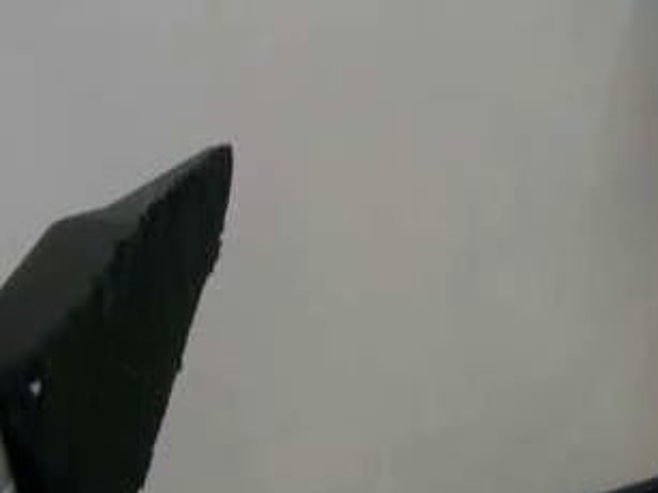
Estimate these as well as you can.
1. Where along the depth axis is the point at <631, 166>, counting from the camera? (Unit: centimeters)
53.0 cm
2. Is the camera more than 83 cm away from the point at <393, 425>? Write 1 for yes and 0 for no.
0
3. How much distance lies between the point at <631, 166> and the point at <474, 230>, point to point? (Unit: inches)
5.3 in
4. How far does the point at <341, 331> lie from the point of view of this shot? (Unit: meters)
0.591 m
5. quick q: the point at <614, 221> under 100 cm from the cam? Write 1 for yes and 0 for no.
1
